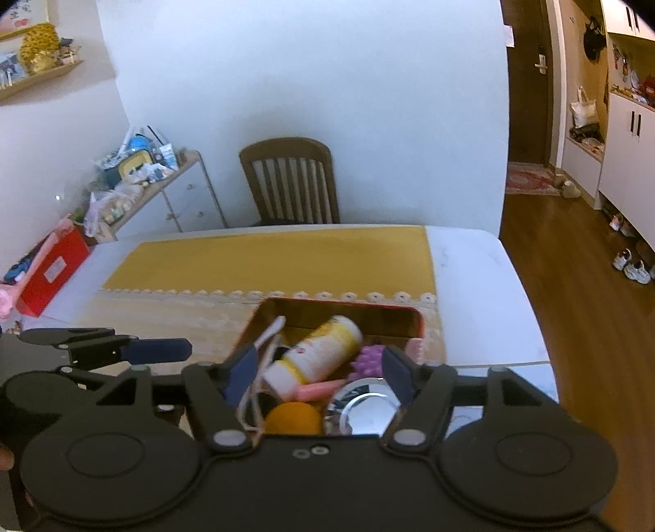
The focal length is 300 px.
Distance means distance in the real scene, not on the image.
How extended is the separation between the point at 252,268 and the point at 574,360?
1.310 metres

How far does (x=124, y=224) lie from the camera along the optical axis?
2.696 ft

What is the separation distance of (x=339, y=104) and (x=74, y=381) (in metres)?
1.141

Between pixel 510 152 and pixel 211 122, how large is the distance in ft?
8.149

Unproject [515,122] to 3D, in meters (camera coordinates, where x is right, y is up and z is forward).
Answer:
(1.709, 1.378, 2.003)

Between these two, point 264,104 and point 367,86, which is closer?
point 367,86

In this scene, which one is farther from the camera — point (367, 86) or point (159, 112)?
point (159, 112)

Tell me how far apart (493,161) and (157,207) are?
128.9cm

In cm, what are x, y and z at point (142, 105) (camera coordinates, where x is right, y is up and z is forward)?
(-82.4, 80.8, 106.3)

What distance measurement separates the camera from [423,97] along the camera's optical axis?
908mm

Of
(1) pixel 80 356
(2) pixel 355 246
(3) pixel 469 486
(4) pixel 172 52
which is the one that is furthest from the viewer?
(4) pixel 172 52

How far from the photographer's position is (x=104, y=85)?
90.9 cm

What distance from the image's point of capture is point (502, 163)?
99.5 cm

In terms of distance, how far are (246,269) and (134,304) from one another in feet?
0.775

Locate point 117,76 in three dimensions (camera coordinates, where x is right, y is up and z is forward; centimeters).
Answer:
(-96.1, 96.2, 95.6)

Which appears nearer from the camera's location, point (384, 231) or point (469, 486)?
point (469, 486)

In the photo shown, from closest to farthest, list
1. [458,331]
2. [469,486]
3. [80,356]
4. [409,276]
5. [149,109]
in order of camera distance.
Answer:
[469,486], [80,356], [458,331], [409,276], [149,109]

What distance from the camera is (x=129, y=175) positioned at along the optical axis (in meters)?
0.955

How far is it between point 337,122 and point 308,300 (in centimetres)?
93.7

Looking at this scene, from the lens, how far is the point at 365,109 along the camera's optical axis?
987 mm

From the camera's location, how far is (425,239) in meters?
0.477

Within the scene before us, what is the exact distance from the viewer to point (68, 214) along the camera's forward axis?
79.7 centimetres

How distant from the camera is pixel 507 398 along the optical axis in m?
0.075
